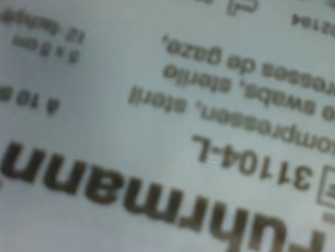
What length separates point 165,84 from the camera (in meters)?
0.089

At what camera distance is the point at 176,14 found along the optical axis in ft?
0.311

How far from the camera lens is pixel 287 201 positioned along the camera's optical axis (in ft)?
0.265

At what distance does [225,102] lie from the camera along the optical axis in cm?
8.7

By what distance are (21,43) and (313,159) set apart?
0.118ft

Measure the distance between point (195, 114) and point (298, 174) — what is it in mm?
13

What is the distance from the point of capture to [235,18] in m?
0.095

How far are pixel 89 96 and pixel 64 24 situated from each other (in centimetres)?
1.1

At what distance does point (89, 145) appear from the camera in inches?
3.30

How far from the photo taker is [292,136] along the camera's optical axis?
8.5 cm

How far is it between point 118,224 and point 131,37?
2.4cm

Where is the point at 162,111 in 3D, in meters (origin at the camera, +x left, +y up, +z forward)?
(0.001, 0.002, 0.086)

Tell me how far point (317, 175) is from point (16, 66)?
36mm

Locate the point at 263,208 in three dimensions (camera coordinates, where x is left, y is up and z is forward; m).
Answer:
(-0.010, -0.008, 0.080)

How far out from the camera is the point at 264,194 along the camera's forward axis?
8.1 cm

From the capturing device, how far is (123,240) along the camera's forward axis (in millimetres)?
78

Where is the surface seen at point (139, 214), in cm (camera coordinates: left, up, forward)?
(0.3, -0.9, 7.9)
